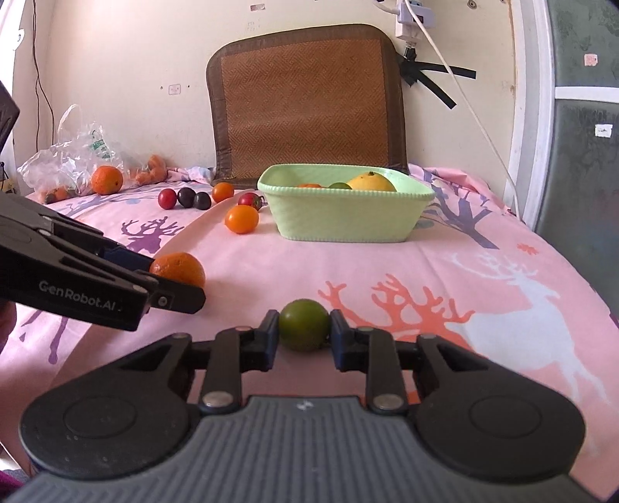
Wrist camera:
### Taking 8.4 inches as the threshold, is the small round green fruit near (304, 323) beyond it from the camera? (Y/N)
N

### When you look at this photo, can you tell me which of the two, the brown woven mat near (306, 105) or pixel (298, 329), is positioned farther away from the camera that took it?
The brown woven mat near (306, 105)

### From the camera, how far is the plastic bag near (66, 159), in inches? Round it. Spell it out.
Nineteen inches

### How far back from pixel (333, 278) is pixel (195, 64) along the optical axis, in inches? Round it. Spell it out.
Twelve inches

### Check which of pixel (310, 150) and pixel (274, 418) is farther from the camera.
Pixel (310, 150)

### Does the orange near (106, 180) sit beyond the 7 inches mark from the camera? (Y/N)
Y

